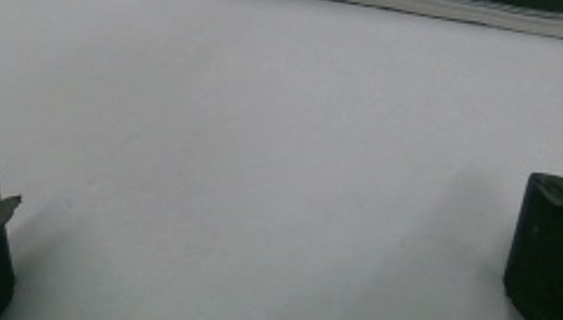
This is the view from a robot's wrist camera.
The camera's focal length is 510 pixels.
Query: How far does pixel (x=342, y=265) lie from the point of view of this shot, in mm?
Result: Depth: 97 mm.
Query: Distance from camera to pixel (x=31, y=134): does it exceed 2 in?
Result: yes
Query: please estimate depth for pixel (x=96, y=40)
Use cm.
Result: Looks like 11.6 cm.
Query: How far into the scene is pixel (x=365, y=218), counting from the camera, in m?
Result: I'd say 0.102 m.
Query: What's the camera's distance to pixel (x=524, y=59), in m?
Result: 0.125 m or so.
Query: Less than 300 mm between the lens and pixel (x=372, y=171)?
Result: yes
